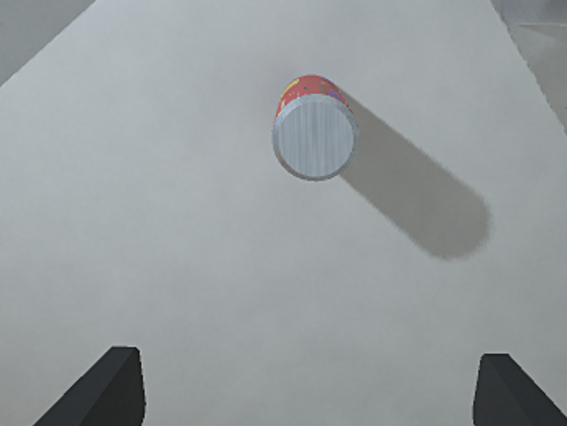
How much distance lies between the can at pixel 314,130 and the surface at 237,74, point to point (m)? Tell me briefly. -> approx 0.148 m
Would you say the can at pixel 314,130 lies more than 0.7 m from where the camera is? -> No.
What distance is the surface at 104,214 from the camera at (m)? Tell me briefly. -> Depth: 0.497 m.
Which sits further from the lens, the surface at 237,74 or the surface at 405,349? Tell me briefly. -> The surface at 405,349, I'd say.
